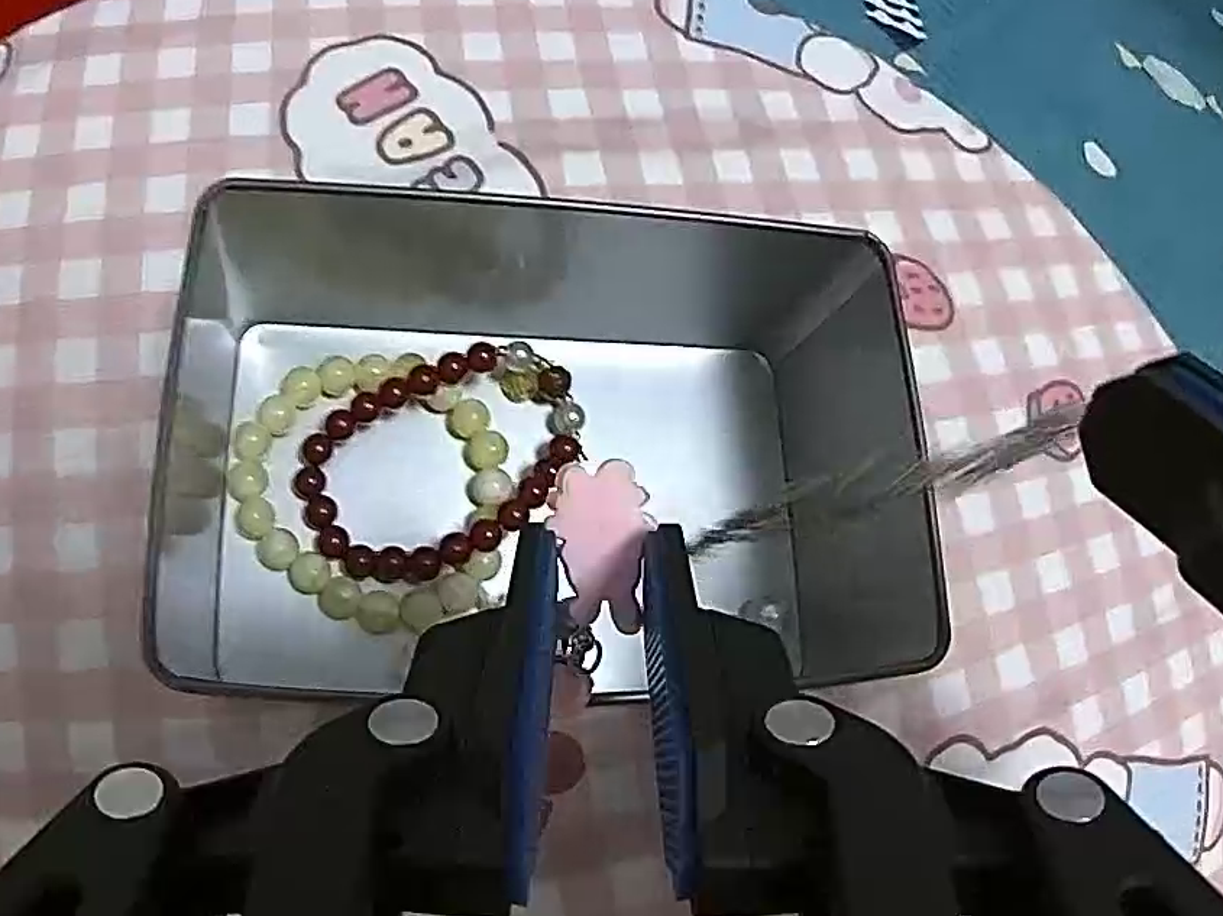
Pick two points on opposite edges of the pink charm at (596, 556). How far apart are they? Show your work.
True span ≈ 2.2 cm
Endpoints: (592, 623), (604, 463)
Span in pixels = √((604 − 592)² + (623 − 463)²) = 160 px
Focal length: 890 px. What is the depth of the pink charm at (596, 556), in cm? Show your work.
Distance from the camera = focal length × true span ÷ span in pixels = 890 × 2.2 ÷ 160 = 12.2 cm
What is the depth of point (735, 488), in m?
0.227
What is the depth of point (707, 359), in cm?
24.0
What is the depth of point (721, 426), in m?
0.234
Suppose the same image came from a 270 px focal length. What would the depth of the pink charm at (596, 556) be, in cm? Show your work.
Distance from the camera = focal length × true span ÷ span in pixels = 270 × 2.2 ÷ 160 = 3.7 cm
